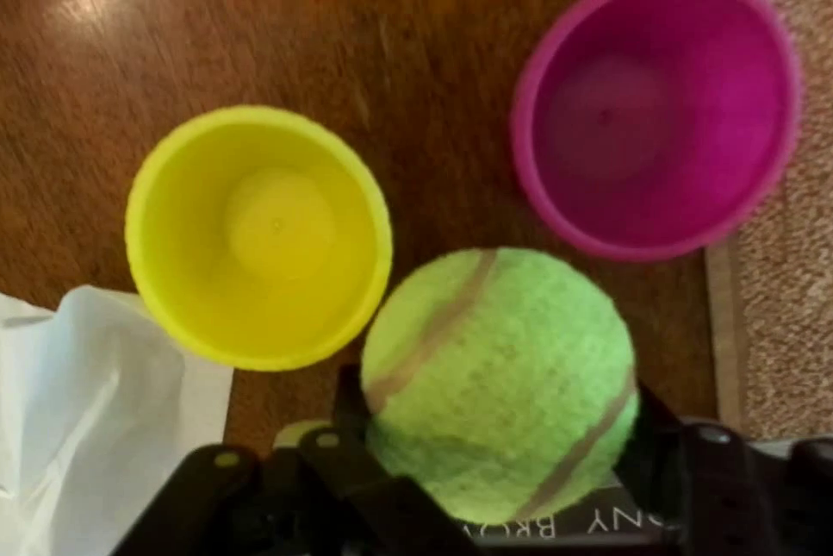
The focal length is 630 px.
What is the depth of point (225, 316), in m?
0.159
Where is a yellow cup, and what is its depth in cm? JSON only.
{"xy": [261, 236], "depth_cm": 17.1}
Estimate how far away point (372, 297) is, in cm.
14.5
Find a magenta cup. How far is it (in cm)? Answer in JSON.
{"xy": [656, 129], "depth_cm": 16.2}
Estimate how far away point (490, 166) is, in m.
0.168
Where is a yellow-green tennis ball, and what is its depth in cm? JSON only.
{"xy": [502, 379], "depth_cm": 12.2}
